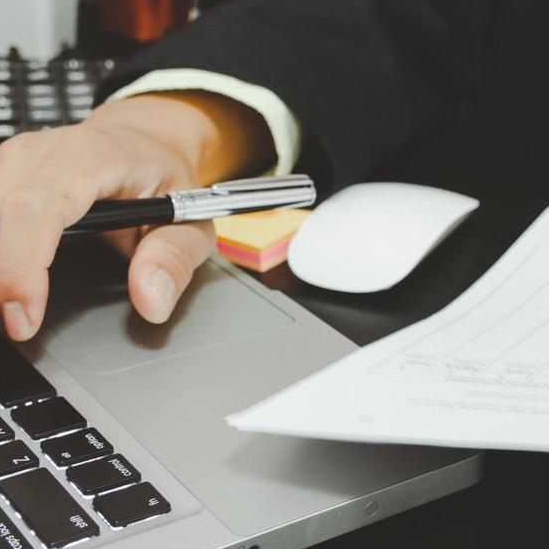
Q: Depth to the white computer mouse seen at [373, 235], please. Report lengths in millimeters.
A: 636 mm
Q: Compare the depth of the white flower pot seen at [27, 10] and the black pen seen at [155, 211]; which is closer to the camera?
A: the black pen
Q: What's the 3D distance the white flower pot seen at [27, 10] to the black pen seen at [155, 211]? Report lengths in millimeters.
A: 380 mm
